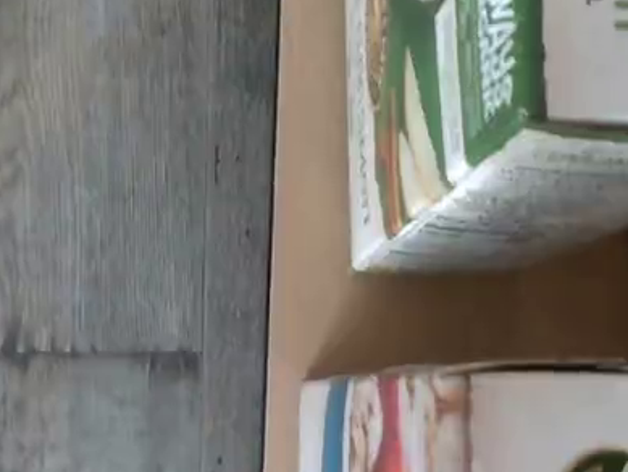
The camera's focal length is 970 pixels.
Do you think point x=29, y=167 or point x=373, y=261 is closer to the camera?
Point x=373, y=261.

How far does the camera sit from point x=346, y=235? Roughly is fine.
36 cm.

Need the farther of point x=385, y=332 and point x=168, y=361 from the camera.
Point x=168, y=361.

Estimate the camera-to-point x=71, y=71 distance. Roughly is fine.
45 cm.

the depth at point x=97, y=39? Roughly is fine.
45 cm.

